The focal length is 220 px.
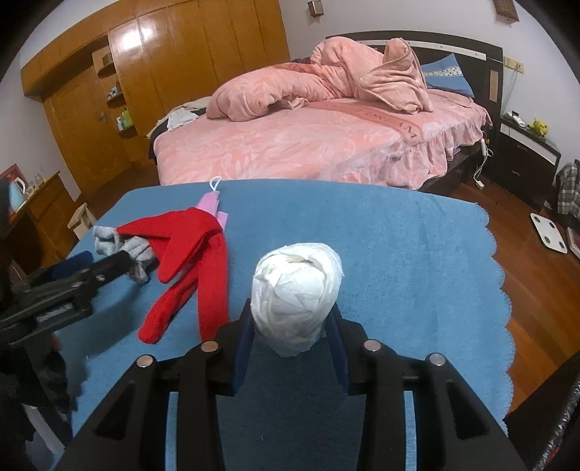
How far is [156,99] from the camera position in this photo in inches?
73.57

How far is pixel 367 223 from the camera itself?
18.5cm

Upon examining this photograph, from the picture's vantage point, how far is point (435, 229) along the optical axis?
16.7cm

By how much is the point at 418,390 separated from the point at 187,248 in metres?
0.150

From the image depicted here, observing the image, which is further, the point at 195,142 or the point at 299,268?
the point at 195,142

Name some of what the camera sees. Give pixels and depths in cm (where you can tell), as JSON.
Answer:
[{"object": "blue table cover", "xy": [417, 254], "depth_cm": 15.4}, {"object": "crumpled white paper wad", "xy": [297, 295], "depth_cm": 9.4}, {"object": "bunched pink quilt", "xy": [326, 83], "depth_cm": 79.8}, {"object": "wooden wardrobe", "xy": [181, 65]}, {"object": "dark nightstand", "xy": [526, 159]}, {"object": "bed", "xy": [308, 149], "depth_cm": 45.2}]

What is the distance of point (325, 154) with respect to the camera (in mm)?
439

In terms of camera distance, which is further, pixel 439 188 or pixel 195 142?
pixel 439 188

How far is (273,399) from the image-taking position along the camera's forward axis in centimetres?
10.2

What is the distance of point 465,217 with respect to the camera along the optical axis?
172 millimetres

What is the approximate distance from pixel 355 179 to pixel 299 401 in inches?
18.75

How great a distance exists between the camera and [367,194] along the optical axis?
0.694ft

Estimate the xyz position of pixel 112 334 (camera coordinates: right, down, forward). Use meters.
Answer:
(-0.159, 0.078, 0.140)

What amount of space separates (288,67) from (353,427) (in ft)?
4.210

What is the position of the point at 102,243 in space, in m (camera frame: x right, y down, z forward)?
(-0.181, -0.004, 0.158)

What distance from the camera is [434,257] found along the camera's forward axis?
0.488 ft

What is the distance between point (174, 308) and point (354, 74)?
3.287 ft

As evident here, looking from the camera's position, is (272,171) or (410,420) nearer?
(410,420)
